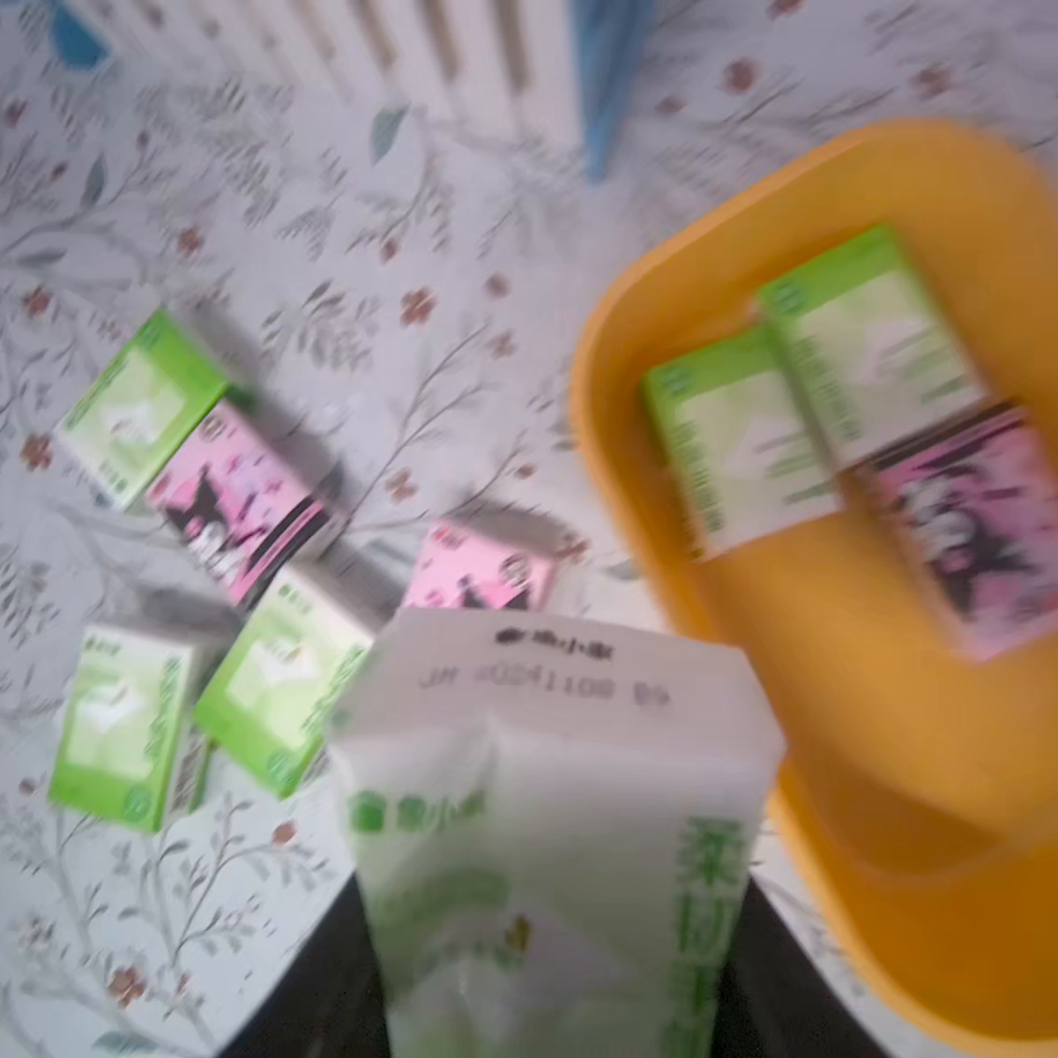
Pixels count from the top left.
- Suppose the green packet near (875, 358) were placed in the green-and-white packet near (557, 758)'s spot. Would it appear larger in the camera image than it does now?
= yes
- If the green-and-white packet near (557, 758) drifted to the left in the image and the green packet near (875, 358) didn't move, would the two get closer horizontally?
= no
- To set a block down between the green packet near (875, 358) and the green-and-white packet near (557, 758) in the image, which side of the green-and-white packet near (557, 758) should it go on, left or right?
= right
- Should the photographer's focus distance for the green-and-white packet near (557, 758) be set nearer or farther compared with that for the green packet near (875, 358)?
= nearer
